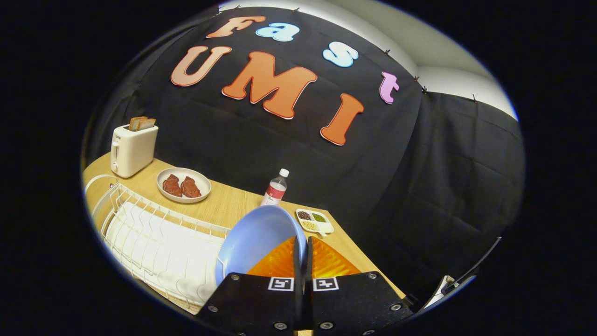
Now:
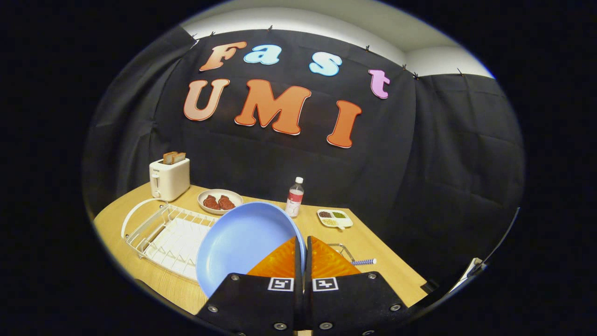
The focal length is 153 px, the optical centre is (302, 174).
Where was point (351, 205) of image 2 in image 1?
[329, 207]
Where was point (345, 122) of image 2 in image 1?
[344, 117]
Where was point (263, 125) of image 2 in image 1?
[253, 101]
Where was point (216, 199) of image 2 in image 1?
[179, 180]
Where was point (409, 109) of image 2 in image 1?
[410, 120]
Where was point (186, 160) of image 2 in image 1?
[154, 128]
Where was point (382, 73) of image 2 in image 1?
[394, 78]
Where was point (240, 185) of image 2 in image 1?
[211, 167]
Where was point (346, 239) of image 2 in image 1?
hidden
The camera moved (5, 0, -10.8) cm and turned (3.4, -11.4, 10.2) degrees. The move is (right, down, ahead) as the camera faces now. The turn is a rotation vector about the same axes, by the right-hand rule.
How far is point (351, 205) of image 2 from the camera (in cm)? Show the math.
Match in image 1: (329, 207)
Lens distortion: too large to triangulate
Estimated depth ≈ 87.3 cm
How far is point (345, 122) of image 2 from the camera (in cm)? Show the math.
Match in image 1: (344, 117)
Lens distortion: too large to triangulate
Estimated depth ≈ 76.3 cm
